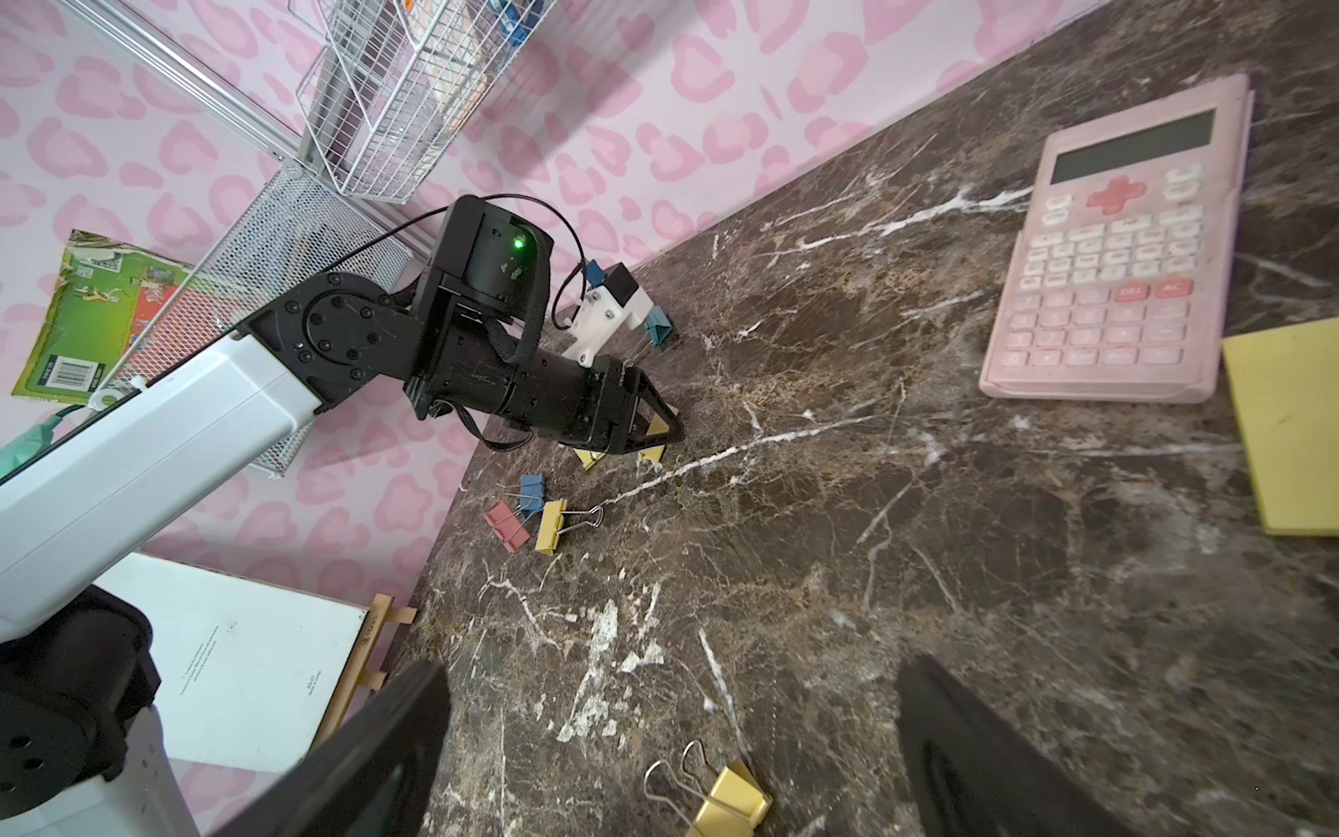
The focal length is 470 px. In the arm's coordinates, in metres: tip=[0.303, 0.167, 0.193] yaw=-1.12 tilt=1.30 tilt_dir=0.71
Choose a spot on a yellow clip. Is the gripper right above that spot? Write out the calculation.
Yellow clip: at (546, 542)
Going straight down, the gripper lands at: (963, 787)
Offset right in the image ≈ -0.309 m
Offset up in the image ≈ 0.205 m
Image right, in the arm's axes = (cos(yaw), sin(yaw)) = (cos(-1.12), sin(-1.12)) = (0.436, -0.900)
Image up, in the arm's axes = (-sin(yaw), cos(yaw)) = (0.900, 0.436)
Move = offset right × image right + offset up × image up = -0.309 × (0.436, -0.900) + 0.205 × (0.900, 0.436) = (0.050, 0.367) m
Target = tip + move = (0.303, 0.167) + (0.050, 0.367) = (0.353, 0.534) m
Distance to move = √(0.050² + 0.367²) = 0.370 m
Lined up (within 0.02 m)? 0.370 ≥ 0.02, so no
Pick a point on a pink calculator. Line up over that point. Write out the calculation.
Pink calculator: at (1109, 321)
Going straight down, the gripper lands at: (963, 787)
Offset right in the image ≈ 0.132 m
Offset up in the image ≈ 0.154 m
Image right, in the arm's axes = (cos(yaw), sin(yaw)) = (cos(-1.12), sin(-1.12)) = (0.436, -0.900)
Image up, in the arm's axes = (-sin(yaw), cos(yaw)) = (0.900, 0.436)
Move = offset right × image right + offset up × image up = 0.132 × (0.436, -0.900) + 0.154 × (0.900, 0.436) = (0.196, -0.052) m
Target = tip + move = (0.303, 0.167) + (0.196, -0.052) = (0.499, 0.115) m
Distance to move = √(0.196² + (-0.052)²) = 0.203 m
Already lined up (within 0.02 m)? 0.203 ≥ 0.02, so no
